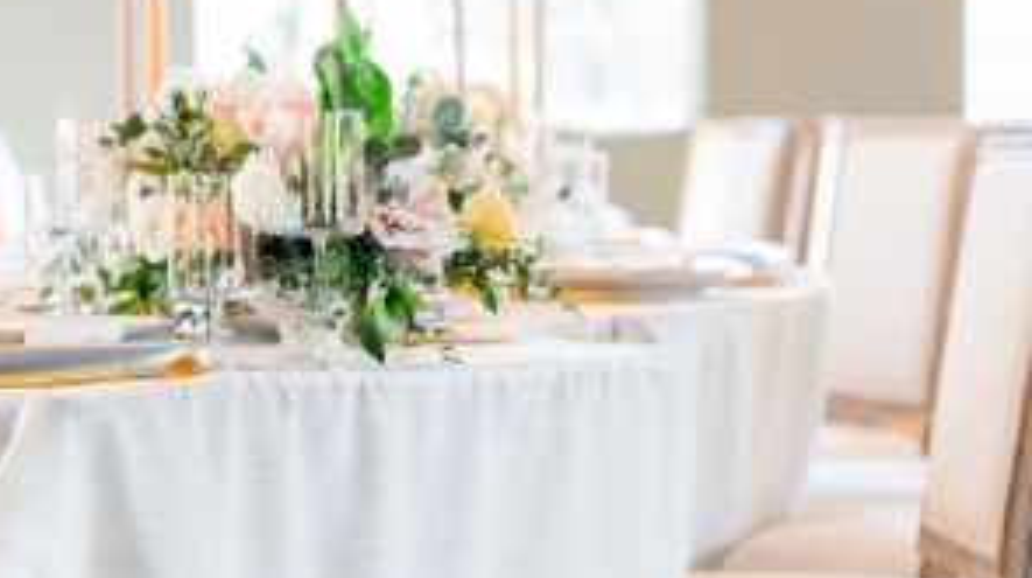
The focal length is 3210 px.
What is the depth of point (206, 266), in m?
2.99
